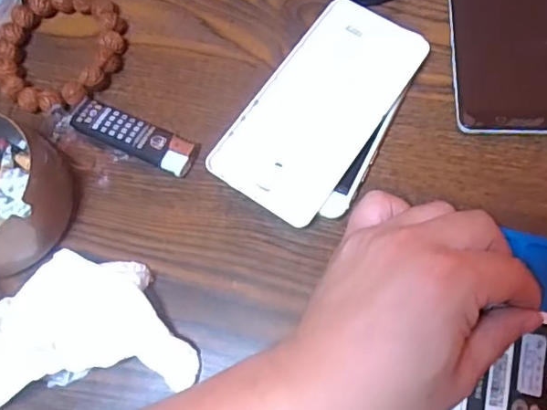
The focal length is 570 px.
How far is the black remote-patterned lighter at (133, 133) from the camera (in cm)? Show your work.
Opposite edges: (73, 110), (193, 162)
Physical size ≈ 8.0 cm
Size in pixels = √((193 - 73)² + (162 - 110)²) = 131 px
Depth = focal length · physical size / size in pixels = 570 · 8.0 / 131 = 34.8 cm
